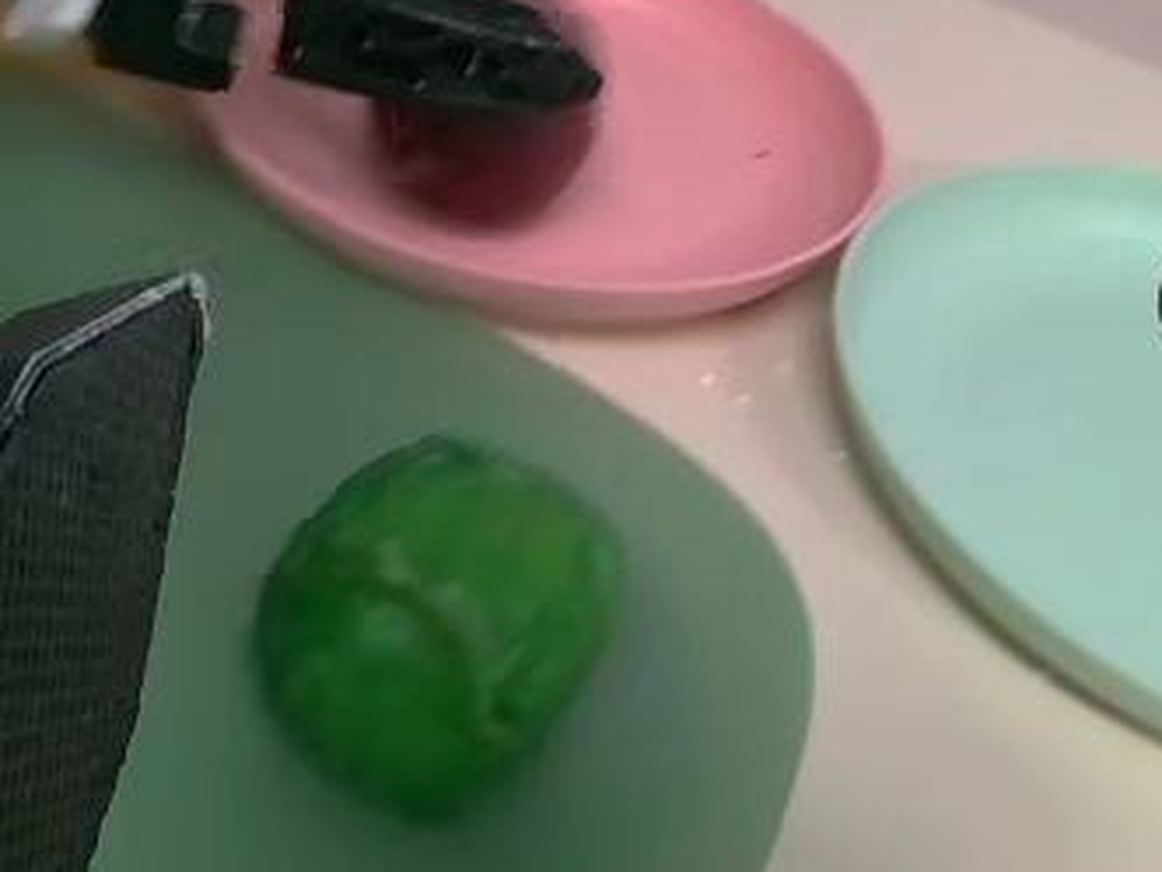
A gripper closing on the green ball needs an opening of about 46 millimetres.
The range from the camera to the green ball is 191 millimetres.
